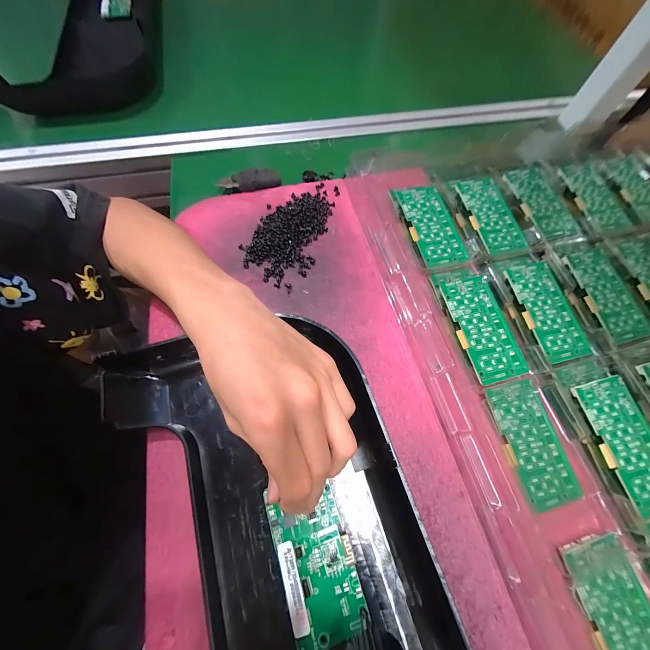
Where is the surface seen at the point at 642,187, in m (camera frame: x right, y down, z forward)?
(0.376, -0.163, 0.332)

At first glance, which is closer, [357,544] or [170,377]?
[357,544]

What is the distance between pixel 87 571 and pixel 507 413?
430mm

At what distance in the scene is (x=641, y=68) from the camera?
332 millimetres

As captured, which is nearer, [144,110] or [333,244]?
[333,244]

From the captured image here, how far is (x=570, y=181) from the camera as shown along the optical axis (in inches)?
12.94

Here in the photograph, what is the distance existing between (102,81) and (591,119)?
683 millimetres

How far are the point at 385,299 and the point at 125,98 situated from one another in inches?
18.81

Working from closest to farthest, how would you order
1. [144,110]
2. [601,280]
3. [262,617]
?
1. [262,617]
2. [601,280]
3. [144,110]

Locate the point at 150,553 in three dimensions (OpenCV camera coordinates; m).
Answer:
(-0.118, 0.154, 0.189)

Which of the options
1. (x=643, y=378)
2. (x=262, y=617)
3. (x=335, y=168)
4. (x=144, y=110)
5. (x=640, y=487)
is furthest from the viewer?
(x=144, y=110)

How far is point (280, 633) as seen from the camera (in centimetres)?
17.6

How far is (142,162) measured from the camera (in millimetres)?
370

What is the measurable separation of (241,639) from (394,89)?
133.9 cm

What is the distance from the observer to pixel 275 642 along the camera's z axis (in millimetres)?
174

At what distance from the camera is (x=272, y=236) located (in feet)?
0.964

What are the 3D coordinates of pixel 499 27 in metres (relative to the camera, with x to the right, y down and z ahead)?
(0.530, -0.901, 0.851)

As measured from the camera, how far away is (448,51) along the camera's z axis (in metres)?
0.900

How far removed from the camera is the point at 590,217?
12.29 inches

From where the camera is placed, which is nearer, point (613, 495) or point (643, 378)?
point (613, 495)

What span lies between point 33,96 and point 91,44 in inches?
7.26

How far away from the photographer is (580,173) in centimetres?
33.2

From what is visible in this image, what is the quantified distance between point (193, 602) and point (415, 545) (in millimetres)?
153
